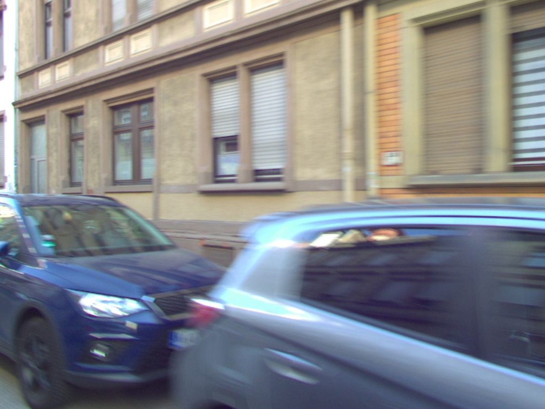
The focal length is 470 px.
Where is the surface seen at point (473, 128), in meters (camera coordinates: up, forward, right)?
(0.89, 5.74, 2.41)

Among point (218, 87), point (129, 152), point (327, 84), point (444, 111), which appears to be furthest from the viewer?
point (129, 152)

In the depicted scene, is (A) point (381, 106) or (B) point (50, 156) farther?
(B) point (50, 156)

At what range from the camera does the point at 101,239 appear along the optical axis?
5146 mm

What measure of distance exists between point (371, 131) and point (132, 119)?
598cm

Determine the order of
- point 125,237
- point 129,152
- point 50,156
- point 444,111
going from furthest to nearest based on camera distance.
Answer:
point 50,156, point 129,152, point 444,111, point 125,237

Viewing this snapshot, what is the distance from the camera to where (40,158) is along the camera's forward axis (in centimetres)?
1295

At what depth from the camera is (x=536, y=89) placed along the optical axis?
5.47 meters

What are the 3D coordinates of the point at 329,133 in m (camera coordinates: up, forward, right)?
(1.00, 6.78, 0.82)

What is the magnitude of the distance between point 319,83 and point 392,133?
138cm

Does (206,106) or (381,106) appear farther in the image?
(206,106)

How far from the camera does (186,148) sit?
346 inches

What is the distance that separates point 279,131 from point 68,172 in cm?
694

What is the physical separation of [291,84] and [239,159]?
5.81 ft

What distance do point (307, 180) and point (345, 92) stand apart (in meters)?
1.36

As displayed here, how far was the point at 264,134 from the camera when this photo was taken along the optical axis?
7.81 meters

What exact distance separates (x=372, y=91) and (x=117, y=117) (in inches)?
270

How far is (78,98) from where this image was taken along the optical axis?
11.2 m

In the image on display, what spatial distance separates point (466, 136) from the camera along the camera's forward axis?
227 inches

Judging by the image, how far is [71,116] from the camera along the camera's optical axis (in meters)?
11.9

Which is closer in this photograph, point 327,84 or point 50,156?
point 327,84

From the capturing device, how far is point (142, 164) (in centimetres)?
1011

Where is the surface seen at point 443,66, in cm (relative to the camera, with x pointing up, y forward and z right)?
(168, 594, 214)
